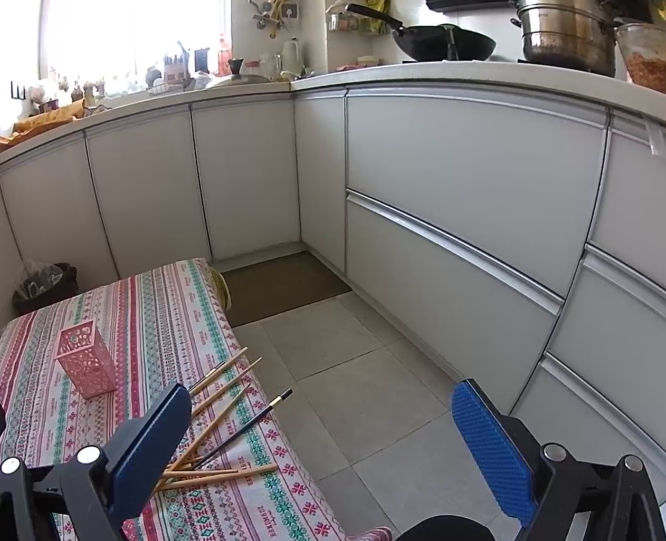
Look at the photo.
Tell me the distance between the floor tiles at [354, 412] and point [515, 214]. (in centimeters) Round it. 58
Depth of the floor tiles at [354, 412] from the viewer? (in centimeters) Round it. 75
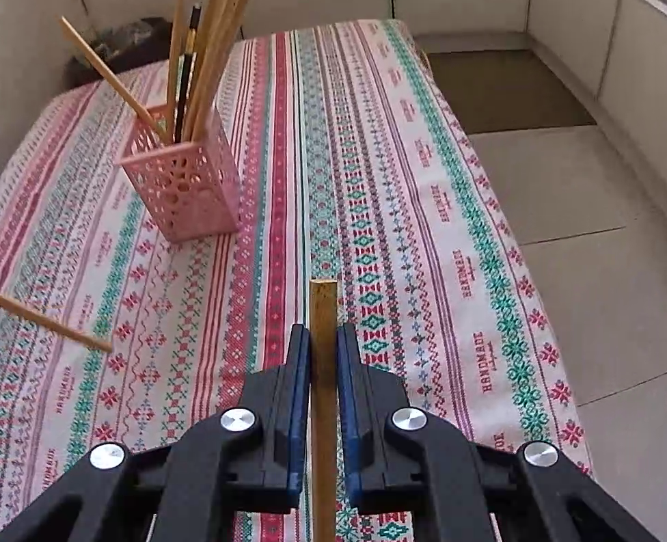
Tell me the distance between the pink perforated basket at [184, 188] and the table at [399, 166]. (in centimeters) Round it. 20
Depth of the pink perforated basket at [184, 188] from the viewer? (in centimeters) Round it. 31
